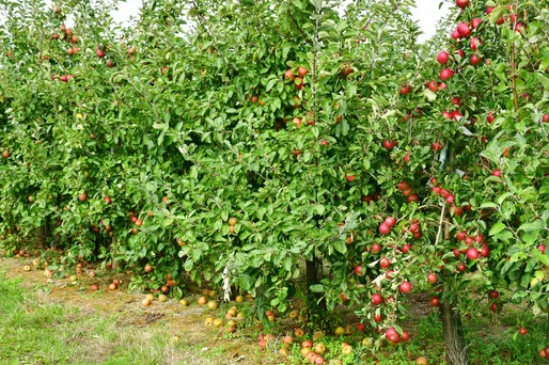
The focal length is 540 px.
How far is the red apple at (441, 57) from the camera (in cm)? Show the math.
Opposite edges: (442, 50), (442, 65)
True span ≈ 8.9 cm
Span in the image = 65 - 50 = 15 px
Depth = focal length × true span / span in the image = 540 × 8.9 / 15 = 320.4 cm
